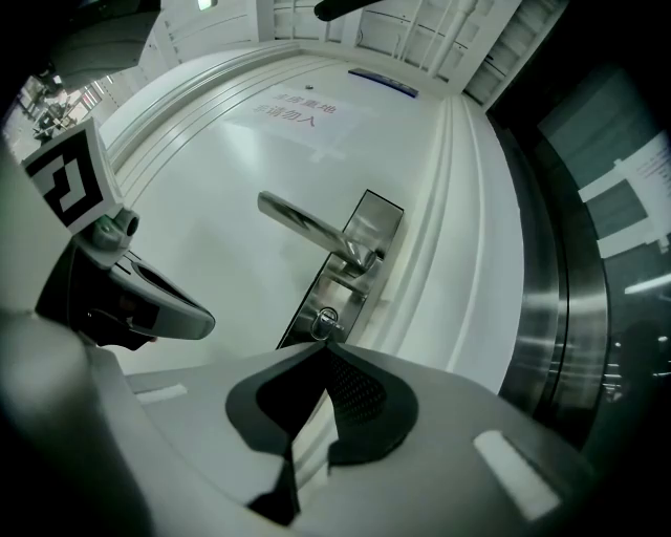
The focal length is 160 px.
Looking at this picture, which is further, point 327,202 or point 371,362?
point 327,202

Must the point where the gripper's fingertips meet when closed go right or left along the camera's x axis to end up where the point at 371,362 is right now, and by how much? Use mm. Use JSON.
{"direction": "right", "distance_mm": 28}

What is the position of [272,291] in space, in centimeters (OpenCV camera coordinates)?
(-7.6, 3.2, 18.8)

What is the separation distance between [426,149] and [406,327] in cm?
39.1

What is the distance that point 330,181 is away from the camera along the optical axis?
0.23 metres

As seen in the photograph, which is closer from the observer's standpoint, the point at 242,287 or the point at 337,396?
the point at 337,396

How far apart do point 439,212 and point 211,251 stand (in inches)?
13.30

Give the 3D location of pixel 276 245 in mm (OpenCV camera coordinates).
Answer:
(-75, -26, 202)

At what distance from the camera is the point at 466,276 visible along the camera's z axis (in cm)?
16.8

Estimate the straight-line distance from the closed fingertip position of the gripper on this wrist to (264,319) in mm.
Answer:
106

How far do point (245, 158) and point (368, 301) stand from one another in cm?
30.9

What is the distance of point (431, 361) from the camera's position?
142 millimetres

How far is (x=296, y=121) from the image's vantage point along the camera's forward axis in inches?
10.52

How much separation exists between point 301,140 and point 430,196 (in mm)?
256

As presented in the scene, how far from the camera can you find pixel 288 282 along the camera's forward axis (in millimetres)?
193

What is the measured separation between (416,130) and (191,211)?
0.53m

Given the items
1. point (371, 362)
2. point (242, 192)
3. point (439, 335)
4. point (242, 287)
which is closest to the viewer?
point (371, 362)

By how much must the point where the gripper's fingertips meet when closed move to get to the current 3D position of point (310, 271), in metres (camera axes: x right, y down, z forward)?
(-0.021, -0.046, 0.093)

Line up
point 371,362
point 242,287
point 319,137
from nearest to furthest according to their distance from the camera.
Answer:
point 371,362
point 242,287
point 319,137

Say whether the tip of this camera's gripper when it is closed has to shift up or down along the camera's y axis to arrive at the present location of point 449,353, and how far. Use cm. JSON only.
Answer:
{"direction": "down", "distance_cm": 4.7}

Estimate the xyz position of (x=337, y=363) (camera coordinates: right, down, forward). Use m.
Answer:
(0.003, 0.062, 0.091)

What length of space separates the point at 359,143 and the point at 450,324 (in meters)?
0.34

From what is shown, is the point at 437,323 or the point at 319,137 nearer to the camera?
the point at 437,323

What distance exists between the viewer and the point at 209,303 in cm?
17.3

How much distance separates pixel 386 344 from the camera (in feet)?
0.52

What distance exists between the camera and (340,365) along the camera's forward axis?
0.290 feet

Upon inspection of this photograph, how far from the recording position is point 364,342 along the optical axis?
170 mm
